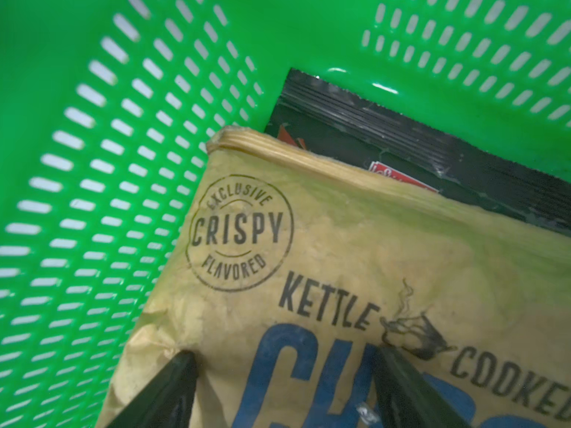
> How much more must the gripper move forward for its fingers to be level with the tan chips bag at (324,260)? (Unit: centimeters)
1.8 centimeters
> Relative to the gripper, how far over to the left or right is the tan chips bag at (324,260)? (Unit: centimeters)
right by 1.7 centimeters
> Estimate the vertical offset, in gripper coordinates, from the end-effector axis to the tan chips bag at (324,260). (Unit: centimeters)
up by 3.0 centimeters
